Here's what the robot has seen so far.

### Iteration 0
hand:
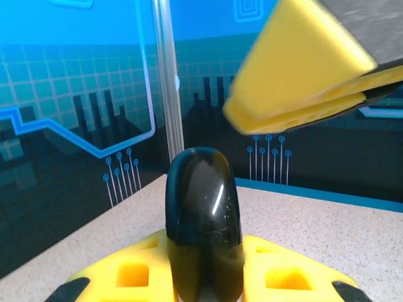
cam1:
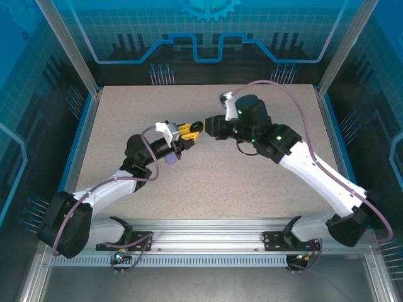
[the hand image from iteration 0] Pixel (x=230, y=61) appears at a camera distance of 0.742 m.
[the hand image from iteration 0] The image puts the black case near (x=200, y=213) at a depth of 0.065 m.

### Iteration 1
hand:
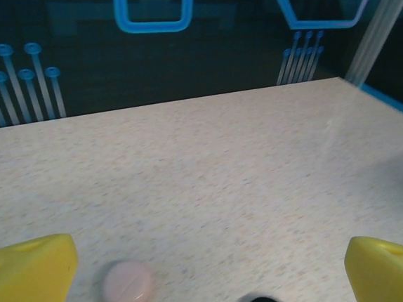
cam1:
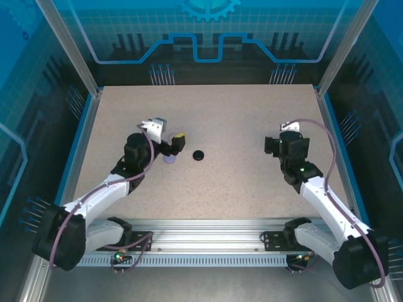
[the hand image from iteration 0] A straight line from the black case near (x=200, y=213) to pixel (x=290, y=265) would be 0.027 m long.
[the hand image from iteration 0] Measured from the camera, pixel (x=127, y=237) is 0.589 m away.
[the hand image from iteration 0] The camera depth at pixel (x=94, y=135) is 0.652 m.
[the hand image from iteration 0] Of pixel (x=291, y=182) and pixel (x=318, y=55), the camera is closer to pixel (x=318, y=55).
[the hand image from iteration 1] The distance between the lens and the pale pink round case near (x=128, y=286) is 0.263 m.
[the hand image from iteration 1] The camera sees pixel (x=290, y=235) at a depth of 0.348 m.
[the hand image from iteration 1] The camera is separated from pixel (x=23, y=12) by 0.385 m.
